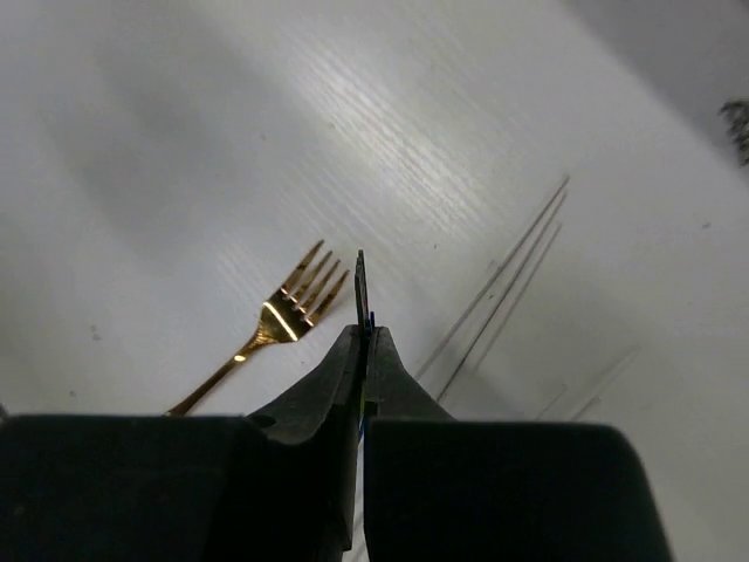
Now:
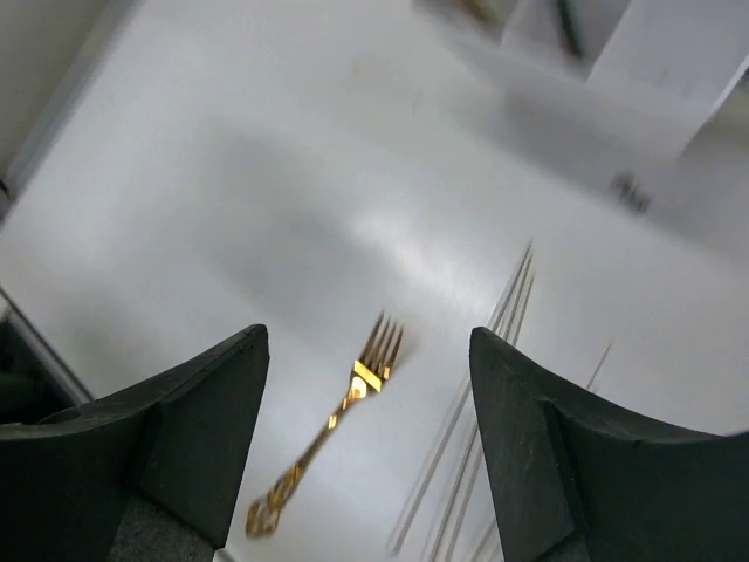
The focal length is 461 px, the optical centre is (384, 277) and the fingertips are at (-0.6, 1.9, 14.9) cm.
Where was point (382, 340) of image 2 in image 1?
[312, 280]
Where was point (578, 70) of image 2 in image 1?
out of view
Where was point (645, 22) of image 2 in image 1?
out of view
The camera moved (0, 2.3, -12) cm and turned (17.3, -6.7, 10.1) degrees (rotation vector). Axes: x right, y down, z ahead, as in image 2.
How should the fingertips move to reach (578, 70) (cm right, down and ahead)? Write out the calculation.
In image 1: out of view, so can't triangulate
Depth ≈ 19.9 cm
Right of the camera = (x - centre x) · depth / focal length = (578 - 384) · 19.9 / 461 = 8.4 cm
Down from the camera = (y - centre y) · depth / focal length = (70 - 277) · 19.9 / 461 = -8.9 cm
Offset = (right, down, depth) - fingertips = (8.4, -8.9, 19.9) - (-0.6, 1.9, 14.9) = (9.0, -10.8, 5.0) cm
Between the fingers? no
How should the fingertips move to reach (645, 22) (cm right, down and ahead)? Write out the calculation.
In image 1: out of view, so can't triangulate
Depth ≈ 19.5 cm
Right of the camera ≈ 11.2 cm
Down from the camera ≈ -10.9 cm
Offset = (right, down, depth) - fingertips = (11.2, -10.9, 19.5) - (-0.6, 1.9, 14.9) = (11.8, -12.8, 4.6) cm
Between the fingers? no
